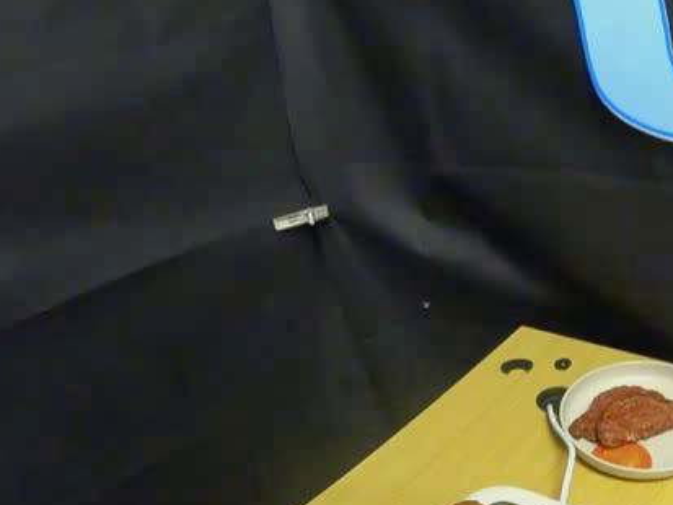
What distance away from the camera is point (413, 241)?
879 mm

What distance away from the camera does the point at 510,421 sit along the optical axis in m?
0.594

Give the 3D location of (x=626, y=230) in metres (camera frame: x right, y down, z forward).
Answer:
(0.375, -0.046, 0.629)

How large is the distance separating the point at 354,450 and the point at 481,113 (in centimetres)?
76.2

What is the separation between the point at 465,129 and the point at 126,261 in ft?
1.757

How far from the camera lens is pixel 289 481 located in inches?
36.30

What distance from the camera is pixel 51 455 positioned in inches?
26.69

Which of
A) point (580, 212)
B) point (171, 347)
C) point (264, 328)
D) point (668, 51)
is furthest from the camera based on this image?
point (264, 328)

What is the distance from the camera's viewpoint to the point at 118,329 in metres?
0.751

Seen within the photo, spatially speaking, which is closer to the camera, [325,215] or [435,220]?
[435,220]

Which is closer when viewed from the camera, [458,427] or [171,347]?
[458,427]

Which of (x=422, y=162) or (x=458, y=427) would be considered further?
(x=422, y=162)

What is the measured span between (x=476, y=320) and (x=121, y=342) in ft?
1.914

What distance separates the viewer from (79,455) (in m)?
0.704

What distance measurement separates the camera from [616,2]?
51.0cm

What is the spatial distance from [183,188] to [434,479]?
1.923ft

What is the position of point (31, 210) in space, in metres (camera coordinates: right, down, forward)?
(-0.425, -0.084, 0.659)

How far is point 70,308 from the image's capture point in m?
0.707

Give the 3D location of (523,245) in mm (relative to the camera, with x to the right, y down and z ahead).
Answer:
(276, -18, 761)

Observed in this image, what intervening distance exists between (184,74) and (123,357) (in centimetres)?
50.0

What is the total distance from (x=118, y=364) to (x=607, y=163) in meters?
0.757

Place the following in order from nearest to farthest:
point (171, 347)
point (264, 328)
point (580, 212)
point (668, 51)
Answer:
point (668, 51), point (580, 212), point (171, 347), point (264, 328)

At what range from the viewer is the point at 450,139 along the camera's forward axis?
78.0cm
